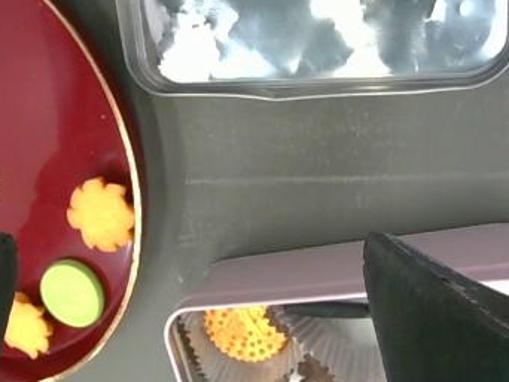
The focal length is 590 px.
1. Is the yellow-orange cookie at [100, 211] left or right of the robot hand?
Left
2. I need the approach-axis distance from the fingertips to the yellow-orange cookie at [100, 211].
4.5 inches
